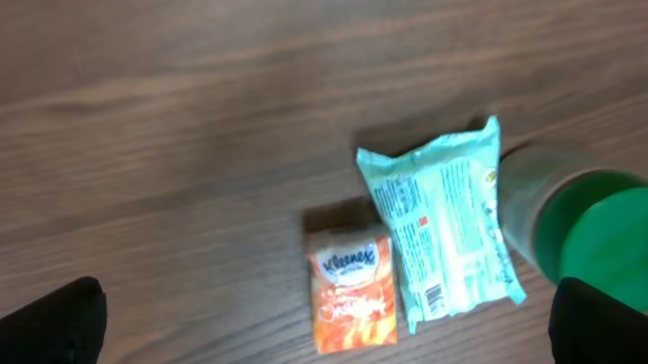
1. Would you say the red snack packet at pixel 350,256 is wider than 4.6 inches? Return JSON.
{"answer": false}
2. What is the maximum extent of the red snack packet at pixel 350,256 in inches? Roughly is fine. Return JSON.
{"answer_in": 3}
